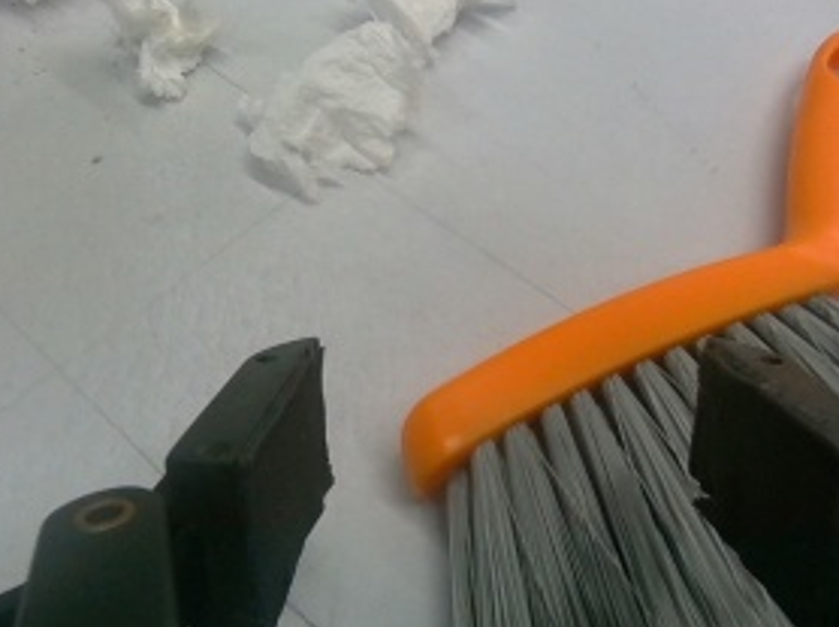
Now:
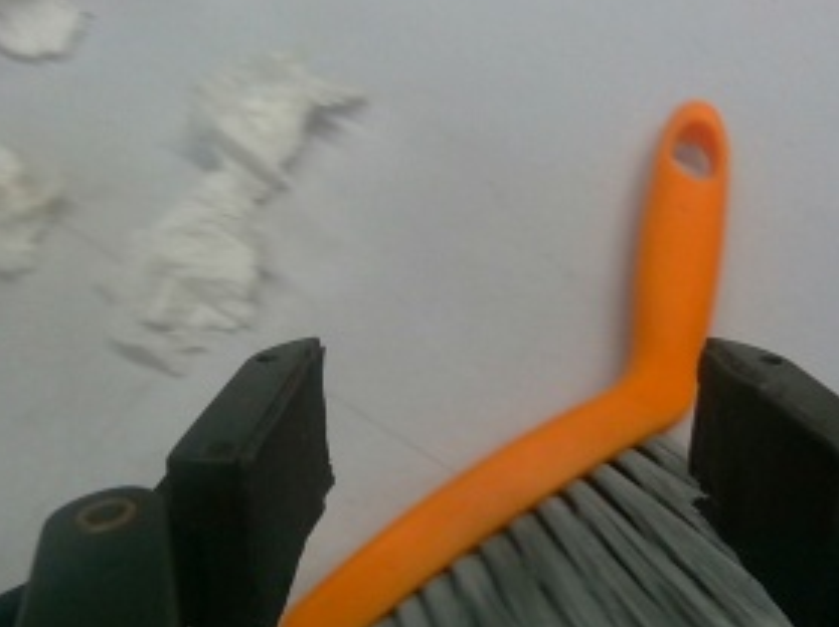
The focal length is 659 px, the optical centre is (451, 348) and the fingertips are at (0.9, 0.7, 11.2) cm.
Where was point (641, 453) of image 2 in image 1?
[805, 309]
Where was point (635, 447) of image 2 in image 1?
[797, 304]
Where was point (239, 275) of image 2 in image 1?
[387, 114]
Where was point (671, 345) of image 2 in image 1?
[833, 215]
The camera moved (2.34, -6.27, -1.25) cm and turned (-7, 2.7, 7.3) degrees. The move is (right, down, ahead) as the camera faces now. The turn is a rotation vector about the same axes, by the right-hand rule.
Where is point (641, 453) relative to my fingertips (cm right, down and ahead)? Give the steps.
In image 1: (805, 309)
Lens distortion: small
Without the rotation = (805, 309) rotated by (7, -2.7, -7.3) degrees = (759, 186)
Parallax in y = 186 − 453 = -267 px
Pixels from centre = 186 − 348 = -162 px
Depth = (focal length × move down − pixels from centre × move ahead) ÷ parallax = (659 × (-6.27) − (-162) × (-1.25)) ÷ (-267) = (-4131.93 − 202.5) ÷ (-267) = -4334.43 ÷ (-267) = 16.2 cm
Right of the camera = (x − centre x) × depth ÷ focal length = (641 − 451) × 16.2 ÷ 659 = 4.7 cm
Down from the camera = (y − centre y) × depth ÷ focal length = (453 − 348) × 16.2 ÷ 659 = 2.6 cm
Offset = (right, down, depth) − fingertips = (4.7, 2.6, 16.2) − (0.9, 0.7, 11.2) = (3.8, 1.9, 5.0) cm
Between the fingers? no
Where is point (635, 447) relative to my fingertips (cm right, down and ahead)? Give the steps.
In image 1: (797, 304)
Lens distortion: small
Without the rotation = (797, 304) rotated by (7, -2.7, -7.3) degrees = (751, 182)
Parallax in y = 182 − 447 = -265 px
Pixels from centre = 182 − 348 = -166 px
Depth = (focal length × move down − pixels from centre × move ahead) ÷ parallax = (659 × (-6.27) − (-166) × (-1.25)) ÷ (-265) = (-4131.93 − 207.5) ÷ (-265) = -4339.43 ÷ (-265) = 16.4 cm
Right of the camera = (x − centre x) × depth ÷ focal length = (635 − 451) × 16.4 ÷ 659 = 4.6 cm
Down from the camera = (y − centre y) × depth ÷ focal length = (447 − 348) × 16.4 ÷ 659 = 2.5 cm
Offset = (right, down, depth) − fingertips = (4.6, 2.5, 16.4) − (0.9, 0.7, 11.2) = (3.7, 1.8, 5.2) cm
Between the fingers? no
